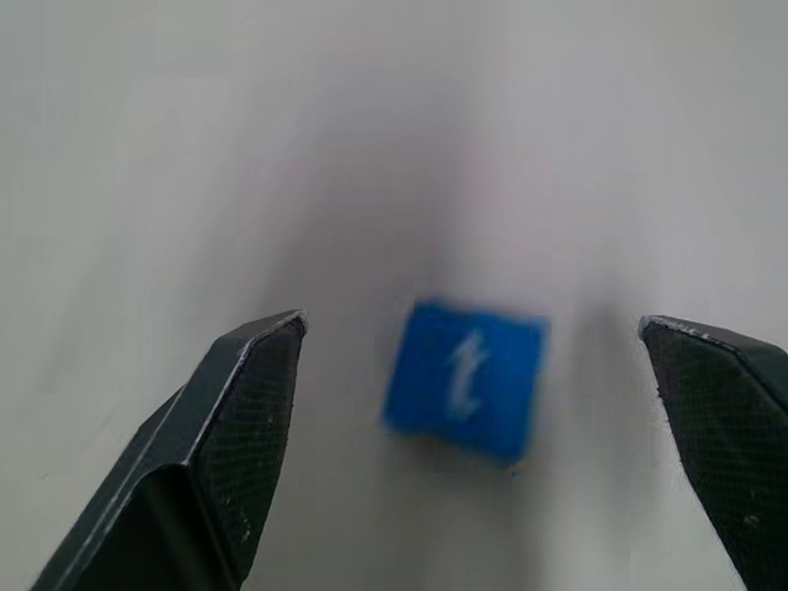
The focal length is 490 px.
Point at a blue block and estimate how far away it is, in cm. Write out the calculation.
Position in the image: (461, 388)
Edges: (396, 366), (533, 392)
Span in the image = √((533 − 396)² + (392 − 366)²) = 139 px
Actual span ≈ 3.1 cm
Depth = focal length × actual span ÷ span in the image = 490 × 3.1 ÷ 139 = 10.9 cm
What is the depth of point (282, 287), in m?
0.126
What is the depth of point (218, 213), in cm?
13.6
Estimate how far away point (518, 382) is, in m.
0.107
